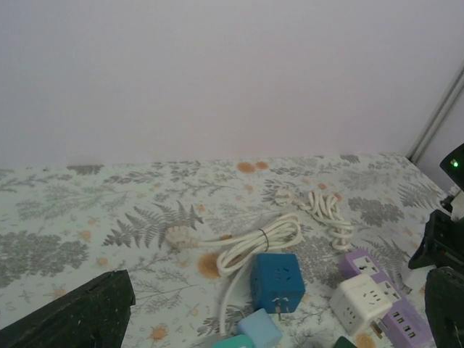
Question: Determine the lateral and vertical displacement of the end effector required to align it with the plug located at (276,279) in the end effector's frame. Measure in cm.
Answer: 0.3 centimeters right, then 22.9 centimeters down.

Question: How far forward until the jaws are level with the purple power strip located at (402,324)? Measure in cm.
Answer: Approx. 23.5 centimeters.

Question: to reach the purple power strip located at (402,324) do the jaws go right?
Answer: Yes.

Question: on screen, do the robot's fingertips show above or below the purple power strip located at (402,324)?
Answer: Above.

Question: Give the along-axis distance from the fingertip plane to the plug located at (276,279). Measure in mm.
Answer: Approx. 242 millimeters.

